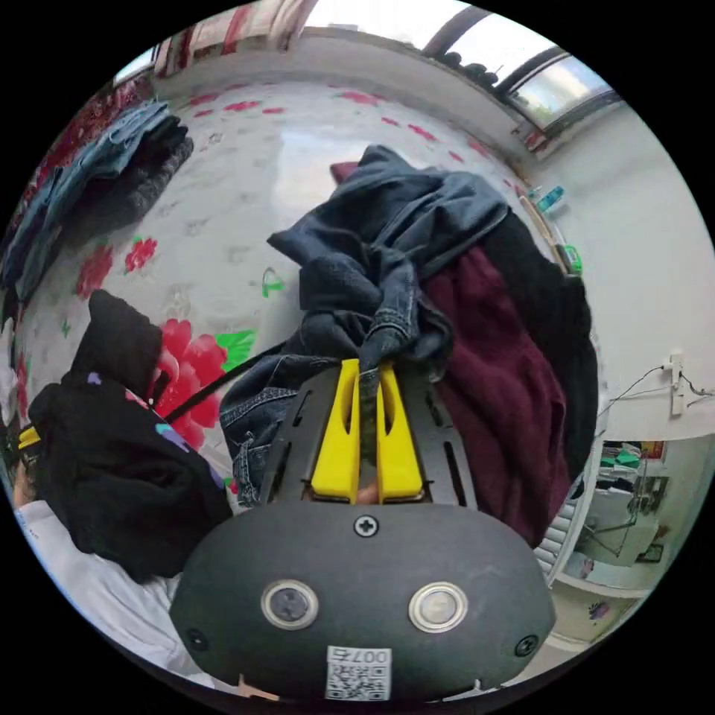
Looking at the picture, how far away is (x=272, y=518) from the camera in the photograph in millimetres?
46

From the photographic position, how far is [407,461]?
0.066 m

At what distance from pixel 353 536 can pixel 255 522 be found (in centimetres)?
2.7

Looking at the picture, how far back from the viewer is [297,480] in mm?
61

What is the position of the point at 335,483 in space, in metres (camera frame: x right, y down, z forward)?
(-0.006, 0.038, 0.061)

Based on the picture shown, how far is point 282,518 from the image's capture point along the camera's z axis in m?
0.046

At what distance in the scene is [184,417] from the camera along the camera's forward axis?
223 mm

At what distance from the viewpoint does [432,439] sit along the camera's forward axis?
0.237ft

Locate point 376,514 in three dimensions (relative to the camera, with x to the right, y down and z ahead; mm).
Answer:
(6, 39, 47)

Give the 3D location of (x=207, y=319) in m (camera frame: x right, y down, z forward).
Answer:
(-0.213, -0.065, 0.254)

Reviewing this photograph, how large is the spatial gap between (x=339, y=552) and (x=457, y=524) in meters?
0.031

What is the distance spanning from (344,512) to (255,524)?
2.5cm

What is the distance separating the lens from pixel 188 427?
223mm

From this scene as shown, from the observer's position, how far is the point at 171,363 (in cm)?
23.0

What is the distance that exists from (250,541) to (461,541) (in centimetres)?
5.5

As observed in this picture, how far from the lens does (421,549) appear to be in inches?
1.50
